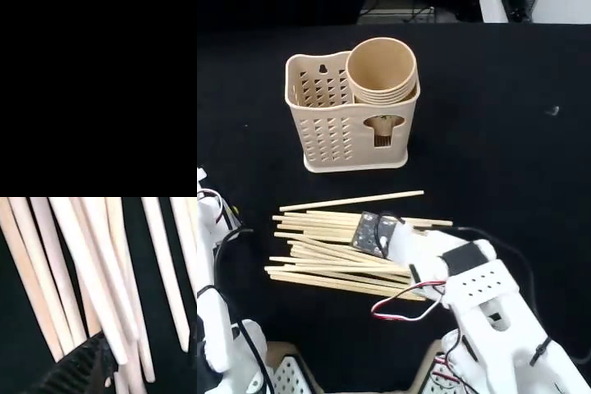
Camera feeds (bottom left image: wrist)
Operator: How far away from the viewer does the spot at (5, 309) sit?
Robot: roughly 136 mm
Operator: Guess how far the chopsticks at (124, 259) is from the lens.
Robot: roughly 128 mm
Operator: How far off is the spot at (135, 384) from whoever took this picture?
Robot: roughly 142 mm
Operator: Is the spot at (180, 364) more in the foreground than the spot at (92, 211)? Write 1 for yes and 0 for no.
Robot: 0
Operator: distance camera the spot at (64, 278)
Robot: roughly 132 mm
